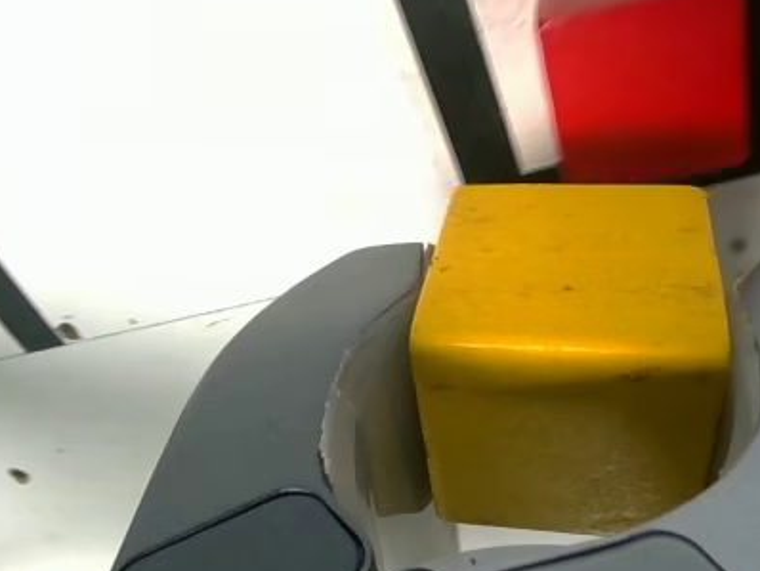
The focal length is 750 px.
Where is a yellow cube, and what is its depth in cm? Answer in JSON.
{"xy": [571, 344], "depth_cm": 9.4}
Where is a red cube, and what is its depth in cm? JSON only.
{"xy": [644, 54], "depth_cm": 15.2}
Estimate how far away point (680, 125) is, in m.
0.160
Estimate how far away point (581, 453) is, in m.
0.104
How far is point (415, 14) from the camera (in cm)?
19.3
